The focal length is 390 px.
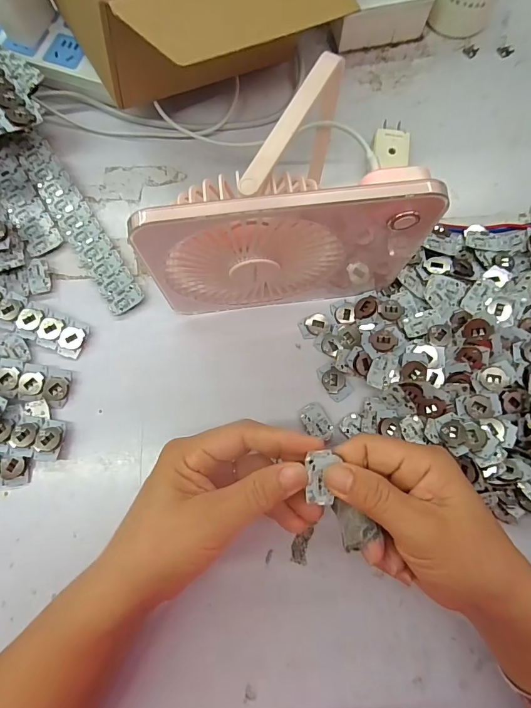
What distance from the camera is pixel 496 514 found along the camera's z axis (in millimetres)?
290

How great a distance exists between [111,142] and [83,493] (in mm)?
309

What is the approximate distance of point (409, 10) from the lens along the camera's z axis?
37.0 centimetres

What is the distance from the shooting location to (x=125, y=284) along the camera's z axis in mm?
329

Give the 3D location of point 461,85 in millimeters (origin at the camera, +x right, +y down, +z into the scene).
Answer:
(192, -262, 385)

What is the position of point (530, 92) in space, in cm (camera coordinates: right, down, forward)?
(25.4, -25.1, 37.8)

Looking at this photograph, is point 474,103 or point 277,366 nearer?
point 277,366

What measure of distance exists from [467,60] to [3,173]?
0.455m

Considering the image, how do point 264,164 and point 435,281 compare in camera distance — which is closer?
point 264,164

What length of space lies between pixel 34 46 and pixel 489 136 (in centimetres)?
42.5

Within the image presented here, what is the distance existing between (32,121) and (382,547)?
1.294 ft

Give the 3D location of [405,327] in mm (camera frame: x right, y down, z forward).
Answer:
(113, -22, 319)

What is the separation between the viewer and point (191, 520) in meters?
0.207

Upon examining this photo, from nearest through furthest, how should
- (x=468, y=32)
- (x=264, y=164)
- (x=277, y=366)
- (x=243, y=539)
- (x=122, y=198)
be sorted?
(x=264, y=164), (x=243, y=539), (x=277, y=366), (x=122, y=198), (x=468, y=32)

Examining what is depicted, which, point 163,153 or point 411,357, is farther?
point 163,153

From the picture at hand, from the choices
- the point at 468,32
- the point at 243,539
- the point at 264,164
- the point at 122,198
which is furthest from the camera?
the point at 468,32

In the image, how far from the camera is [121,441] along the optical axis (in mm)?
307

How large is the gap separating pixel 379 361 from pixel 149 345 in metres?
0.185

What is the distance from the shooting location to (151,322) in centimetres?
32.8

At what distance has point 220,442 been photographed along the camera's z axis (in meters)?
0.228

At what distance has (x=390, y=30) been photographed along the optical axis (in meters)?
0.384

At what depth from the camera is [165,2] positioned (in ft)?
0.899

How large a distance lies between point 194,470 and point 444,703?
0.778 feet
